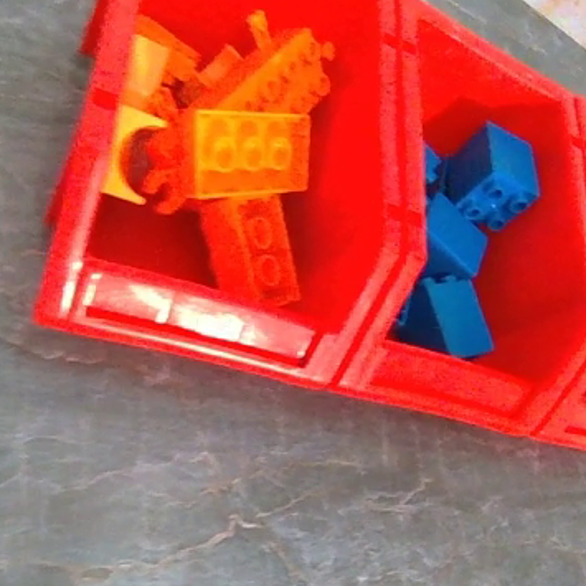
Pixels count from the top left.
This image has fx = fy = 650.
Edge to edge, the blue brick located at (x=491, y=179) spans 5 cm.
